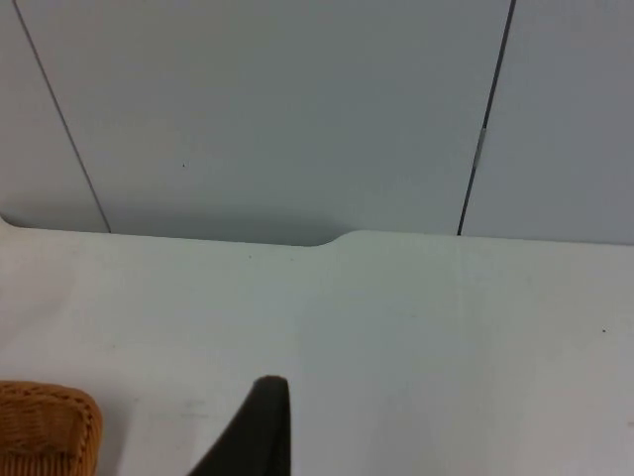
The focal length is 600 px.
A straight line from pixel (632, 126) to the grey partition wall at (298, 119) would be 0.296 m long.
Pixel (160, 248) is more remote from the camera than pixel (279, 137) by 0.088 m.
The grey partition wall at (298, 119) and pixel (84, 395) differ in depth, and the closer of them is pixel (84, 395).
From the lens, pixel (473, 144) is about 0.567 m away.
